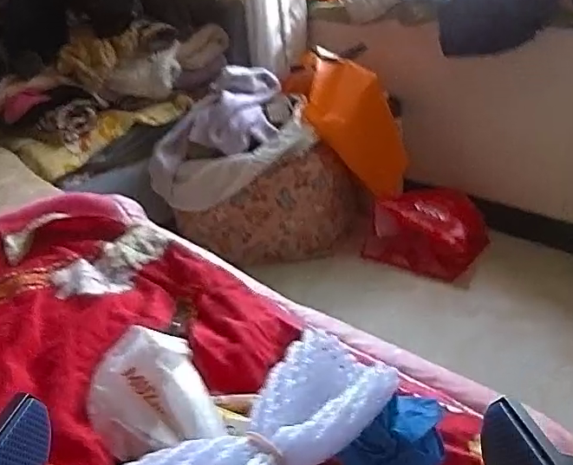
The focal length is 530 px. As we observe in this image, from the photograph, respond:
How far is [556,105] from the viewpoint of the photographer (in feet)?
4.181

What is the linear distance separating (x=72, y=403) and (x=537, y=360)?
40.17 inches

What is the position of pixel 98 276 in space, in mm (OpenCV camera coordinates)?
(-204, 47, 551)

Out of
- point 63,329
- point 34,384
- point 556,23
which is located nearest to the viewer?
point 34,384

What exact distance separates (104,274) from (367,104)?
3.575ft

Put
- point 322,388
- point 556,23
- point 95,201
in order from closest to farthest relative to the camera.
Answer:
1. point 322,388
2. point 95,201
3. point 556,23

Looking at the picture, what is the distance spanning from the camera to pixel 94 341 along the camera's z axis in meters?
0.423

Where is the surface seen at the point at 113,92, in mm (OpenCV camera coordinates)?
(-567, -470, 1657)

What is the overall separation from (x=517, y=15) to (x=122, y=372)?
1311 millimetres

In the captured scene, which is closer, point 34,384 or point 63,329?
point 34,384

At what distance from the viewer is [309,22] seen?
1820 millimetres

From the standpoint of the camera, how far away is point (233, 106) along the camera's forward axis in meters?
1.462

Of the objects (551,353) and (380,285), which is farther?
(380,285)

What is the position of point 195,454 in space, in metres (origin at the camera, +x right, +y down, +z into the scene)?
(-0.036, 0.090, 0.200)

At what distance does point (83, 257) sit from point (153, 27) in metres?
1.274

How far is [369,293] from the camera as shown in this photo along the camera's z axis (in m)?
1.381

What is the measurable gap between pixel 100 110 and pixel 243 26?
0.582 meters

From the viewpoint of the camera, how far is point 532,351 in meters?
1.092

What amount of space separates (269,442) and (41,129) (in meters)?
1.594

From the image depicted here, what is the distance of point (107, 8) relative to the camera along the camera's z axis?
4.931 ft

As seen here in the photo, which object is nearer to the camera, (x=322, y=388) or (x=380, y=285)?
(x=322, y=388)

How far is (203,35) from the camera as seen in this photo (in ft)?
5.807

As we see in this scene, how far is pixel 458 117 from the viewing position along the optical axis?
1526 mm
